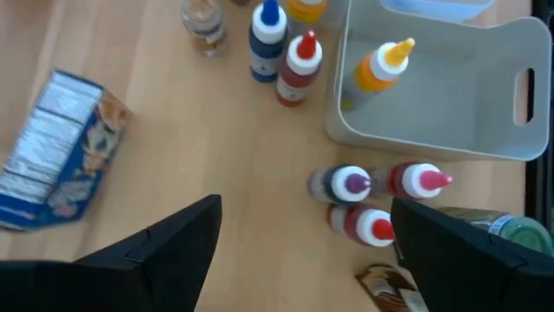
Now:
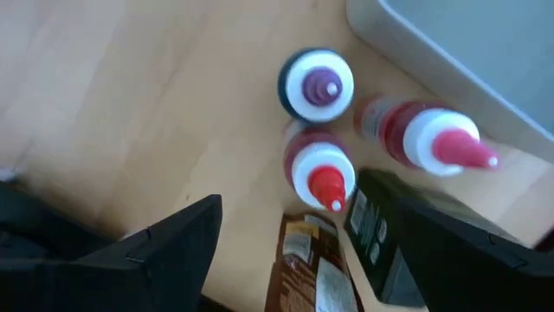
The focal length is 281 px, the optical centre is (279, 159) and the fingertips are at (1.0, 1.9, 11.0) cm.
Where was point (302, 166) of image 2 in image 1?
[365, 226]
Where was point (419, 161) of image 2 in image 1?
[419, 195]
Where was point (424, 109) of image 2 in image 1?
[405, 168]
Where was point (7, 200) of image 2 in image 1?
out of view
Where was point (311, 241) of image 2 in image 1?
[386, 281]
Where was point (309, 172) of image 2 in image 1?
[371, 228]
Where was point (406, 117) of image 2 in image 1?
[398, 176]
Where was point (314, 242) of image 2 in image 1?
[388, 280]
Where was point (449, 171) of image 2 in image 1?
[436, 192]
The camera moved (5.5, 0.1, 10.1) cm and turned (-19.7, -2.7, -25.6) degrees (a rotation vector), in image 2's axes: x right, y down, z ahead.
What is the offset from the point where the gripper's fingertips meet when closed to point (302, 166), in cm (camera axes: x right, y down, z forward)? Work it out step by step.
In image 1: (365, 226)
Lens distortion: small
Corrected for the turn = (365, 226) rotated by (19.7, 2.7, 25.6) degrees = (360, 164)
Shift in x = 360 - 302 = 58 px
Pixels from centre = 360 - 279 = 81 px
Depth = (focal length * move right - pixels from centre * move ahead) / shift = (281 * 5.5 - 81 * 10.1) / 58 = (1545.5 - 818.1) / 58 = 727.4 / 58 = 12.5 cm
Right of the camera = (x - centre x) * depth / focal length = (302 - 279) * 12.5 / 281 = 1.0 cm
Down from the camera = (y - centre y) * depth / focal length = (166 - 159) * 12.5 / 281 = 0.3 cm
From the fingertips = (right, down, depth) - fingertips = (1.0, 0.3, 12.5) - (1.0, 1.9, 11.0) = (0.0, -1.6, 1.5) cm
If I closed now, would that point be between the fingertips? no
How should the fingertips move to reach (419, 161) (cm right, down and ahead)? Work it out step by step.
In image 1: (419, 195)
Lens distortion: small
Corrected for the turn = (419, 195) rotated by (19.7, 2.7, 25.6) degrees = (424, 161)
Shift in x = 424 - 419 = 5 px, too small to triangulate
Depth by eye ≈ 12.8 cm
Right of the camera = (x - centre x) * depth / focal length = (419 - 279) * 12.8 / 281 = 6.4 cm
Down from the camera = (y - centre y) * depth / focal length = (161 - 159) * 12.8 / 281 = 0.1 cm
From the fingertips = (right, down, depth) - fingertips = (6.4, 0.1, 12.8) - (1.0, 1.9, 11.0) = (5.4, -1.8, 1.8) cm
If I closed now, would that point be between the fingertips? no
